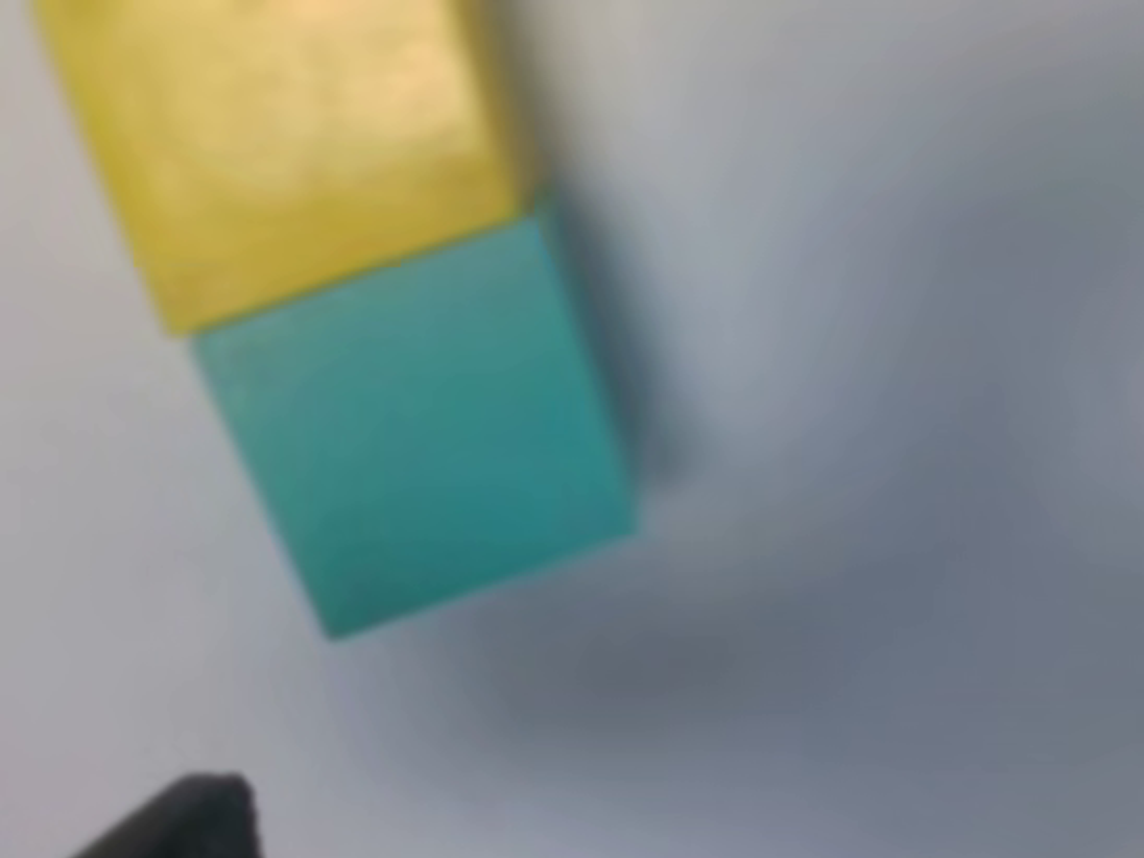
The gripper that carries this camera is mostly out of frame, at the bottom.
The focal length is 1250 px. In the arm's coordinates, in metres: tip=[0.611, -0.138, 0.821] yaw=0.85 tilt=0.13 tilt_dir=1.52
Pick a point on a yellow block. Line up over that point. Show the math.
Yellow block: at (289, 145)
Spot straight below the gripper: (651, 591)
Offset right in the image ≈ -0.039 m
Offset up in the image ≈ 0.061 m
Image right, in the arm's axes = (cos(yaw), sin(yaw)) = (cos(0.85), sin(0.85)) = (0.660, 0.751)
Image up, in the arm's axes = (-sin(yaw), cos(yaw)) = (-0.751, 0.660)
Move = offset right * image right + offset up * image up = -0.039 * (0.660, 0.751) + 0.061 * (-0.751, 0.660) = (-0.072, 0.011) m
Goal = tip + move = (0.611, -0.138) + (-0.072, 0.011) = (0.539, -0.127) m
Length of the move = sqrt((-0.072)^2 + 0.011^2) = 0.073 m
Lined up already (within 0.02 m)? 0.073 >= 0.02, so no
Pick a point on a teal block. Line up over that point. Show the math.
Teal block: at (414, 412)
Spot straight below the gripper: (651, 591)
Offset right in the image ≈ -0.029 m
Offset up in the image ≈ 0.033 m
Image right, in the arm's axes = (cos(yaw), sin(yaw)) = (cos(0.85), sin(0.85)) = (0.660, 0.751)
Image up, in the arm's axes = (-sin(yaw), cos(yaw)) = (-0.751, 0.660)
Move = offset right * image right + offset up * image up = -0.029 * (0.660, 0.751) + 0.033 * (-0.751, 0.660) = (-0.044, 0.000) m
Goal = tip + move = (0.611, -0.138) + (-0.044, 0.000) = (0.567, -0.138) m
Length of the move = sqrt((-0.044)^2 + 0.000^2) = 0.044 m
Lined up already (within 0.02 m)? 0.044 >= 0.02, so no
